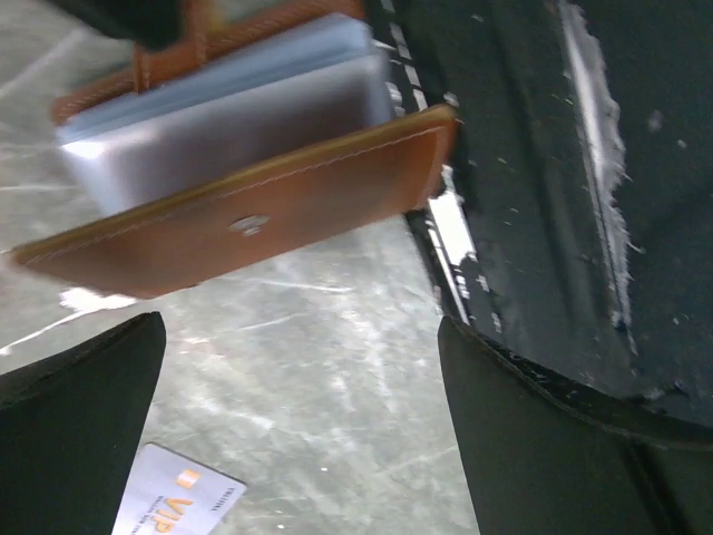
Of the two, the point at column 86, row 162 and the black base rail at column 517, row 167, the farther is the black base rail at column 517, row 167.
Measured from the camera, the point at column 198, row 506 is 232 mm away.
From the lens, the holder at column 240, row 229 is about 123 mm away.
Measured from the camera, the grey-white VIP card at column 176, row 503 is 229 mm away.
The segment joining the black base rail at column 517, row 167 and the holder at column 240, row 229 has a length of 114 mm.
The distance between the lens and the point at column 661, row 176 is 191 mm.
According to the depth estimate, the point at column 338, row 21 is 152 mm from the camera.
